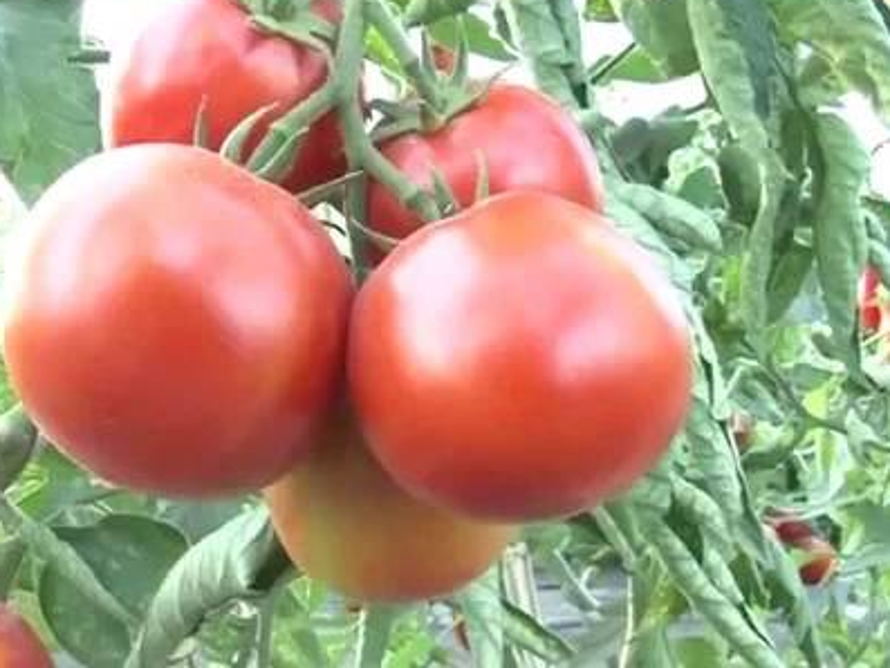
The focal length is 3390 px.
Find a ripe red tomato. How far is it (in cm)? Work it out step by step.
Position in the image: (175, 323)
Endpoints: (59, 180), (292, 462)
Size in the image = sqrt((292 - 59)^2 + (462 - 180)^2) = 366 px
Real size: about 7.5 cm
Distance = focal length * real size / size in the image = 3390 * 7.5 / 366 = 69.5 cm
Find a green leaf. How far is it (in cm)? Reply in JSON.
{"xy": [14, 79], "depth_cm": 81.2}
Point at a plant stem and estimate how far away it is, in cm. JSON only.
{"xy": [353, 72], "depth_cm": 72.4}
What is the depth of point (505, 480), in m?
0.690
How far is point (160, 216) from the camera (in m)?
0.692
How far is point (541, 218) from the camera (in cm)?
69.6
